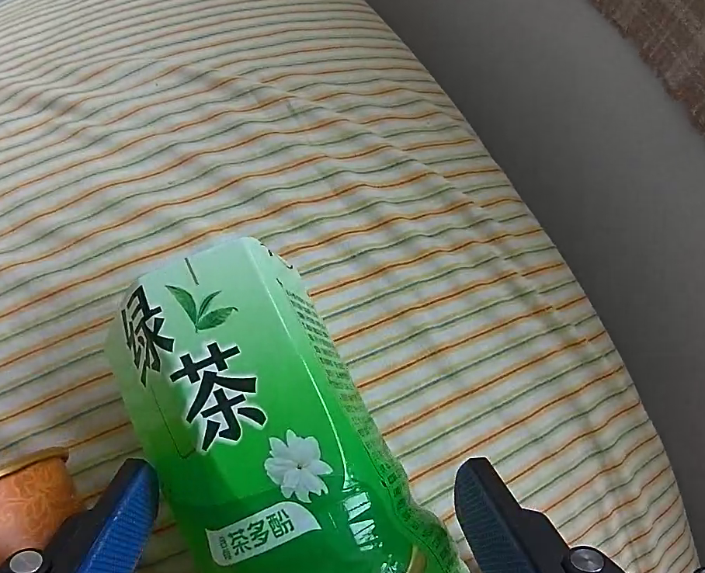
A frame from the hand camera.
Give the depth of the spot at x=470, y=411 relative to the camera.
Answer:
About 17.4 centimetres.
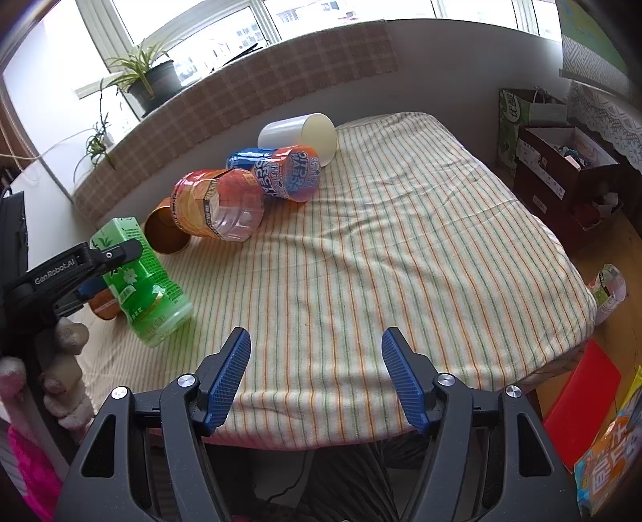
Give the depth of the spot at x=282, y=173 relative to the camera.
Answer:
About 24.2 centimetres.
